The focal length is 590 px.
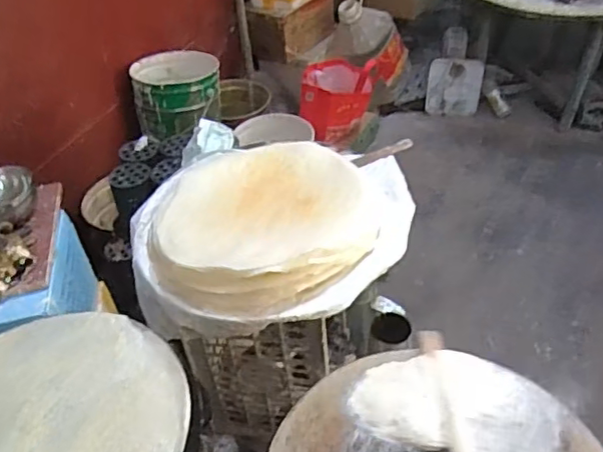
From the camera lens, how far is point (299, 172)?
3.618 feet

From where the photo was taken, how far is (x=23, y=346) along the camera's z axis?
2.751ft

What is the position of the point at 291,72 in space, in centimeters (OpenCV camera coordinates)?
(-4.9, -74.5, 287.2)

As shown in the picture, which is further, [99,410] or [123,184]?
[123,184]

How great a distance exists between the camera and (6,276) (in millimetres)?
983

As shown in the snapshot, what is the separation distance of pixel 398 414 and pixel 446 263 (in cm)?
145.5

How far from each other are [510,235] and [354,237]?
1.428m

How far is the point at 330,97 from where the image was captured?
94.76 inches

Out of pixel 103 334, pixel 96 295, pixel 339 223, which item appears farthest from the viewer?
pixel 96 295

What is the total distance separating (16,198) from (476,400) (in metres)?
0.875

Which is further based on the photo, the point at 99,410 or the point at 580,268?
the point at 580,268

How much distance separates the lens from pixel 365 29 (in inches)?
103.91

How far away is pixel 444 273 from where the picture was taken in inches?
81.93

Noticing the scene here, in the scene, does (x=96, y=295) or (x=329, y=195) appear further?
(x=96, y=295)

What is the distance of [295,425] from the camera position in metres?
0.728

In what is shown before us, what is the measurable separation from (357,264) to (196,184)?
34.1 centimetres

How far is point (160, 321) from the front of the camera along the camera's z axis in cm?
97.2

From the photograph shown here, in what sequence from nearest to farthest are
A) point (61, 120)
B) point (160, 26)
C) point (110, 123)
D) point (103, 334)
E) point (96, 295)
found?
1. point (103, 334)
2. point (96, 295)
3. point (61, 120)
4. point (110, 123)
5. point (160, 26)

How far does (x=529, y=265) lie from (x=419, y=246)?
0.370 meters

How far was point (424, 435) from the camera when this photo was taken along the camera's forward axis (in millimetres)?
692

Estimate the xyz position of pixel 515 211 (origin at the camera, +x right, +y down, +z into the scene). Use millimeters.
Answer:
(825, -57, 2357)

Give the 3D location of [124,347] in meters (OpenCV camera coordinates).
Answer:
(-0.251, 0.172, 0.823)

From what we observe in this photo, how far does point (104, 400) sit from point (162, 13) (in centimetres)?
185.3
